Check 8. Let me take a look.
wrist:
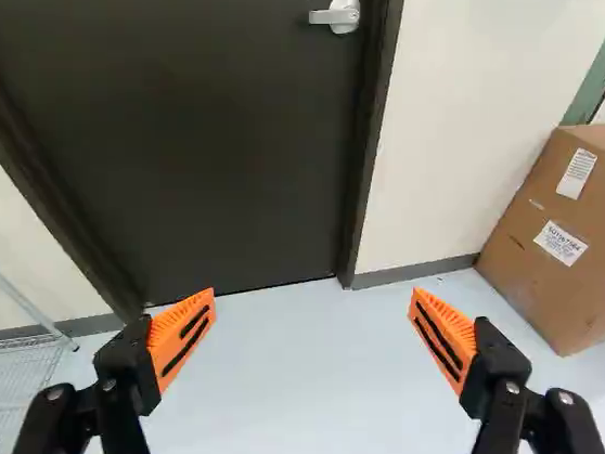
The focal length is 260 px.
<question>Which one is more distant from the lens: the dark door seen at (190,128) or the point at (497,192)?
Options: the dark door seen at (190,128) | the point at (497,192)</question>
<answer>the point at (497,192)</answer>
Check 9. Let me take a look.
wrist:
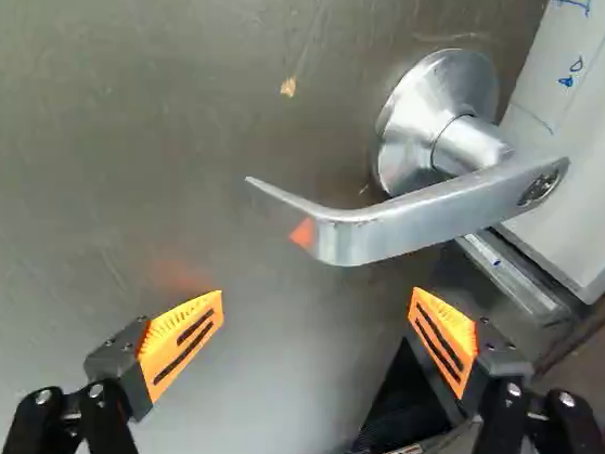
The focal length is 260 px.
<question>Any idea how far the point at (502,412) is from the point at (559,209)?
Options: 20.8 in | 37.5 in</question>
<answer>20.8 in</answer>
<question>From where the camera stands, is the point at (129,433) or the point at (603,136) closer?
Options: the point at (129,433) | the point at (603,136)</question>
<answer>the point at (129,433)</answer>
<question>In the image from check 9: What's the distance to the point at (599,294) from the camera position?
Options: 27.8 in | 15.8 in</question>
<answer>15.8 in</answer>
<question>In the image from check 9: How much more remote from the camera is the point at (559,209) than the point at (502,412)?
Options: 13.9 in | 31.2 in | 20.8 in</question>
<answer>13.9 in</answer>
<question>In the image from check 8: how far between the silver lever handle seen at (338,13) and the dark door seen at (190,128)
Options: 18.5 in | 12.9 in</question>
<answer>18.5 in</answer>
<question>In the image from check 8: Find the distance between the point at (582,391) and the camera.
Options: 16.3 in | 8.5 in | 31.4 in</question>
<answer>31.4 in</answer>
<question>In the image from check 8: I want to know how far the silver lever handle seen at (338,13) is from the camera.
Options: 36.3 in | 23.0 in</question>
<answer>23.0 in</answer>
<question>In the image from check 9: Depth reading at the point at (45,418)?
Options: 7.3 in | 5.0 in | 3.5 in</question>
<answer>3.5 in</answer>
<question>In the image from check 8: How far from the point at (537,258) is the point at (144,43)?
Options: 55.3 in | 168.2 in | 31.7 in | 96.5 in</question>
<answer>55.3 in</answer>
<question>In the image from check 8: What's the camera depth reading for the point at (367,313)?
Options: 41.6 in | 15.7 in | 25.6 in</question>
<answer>41.6 in</answer>
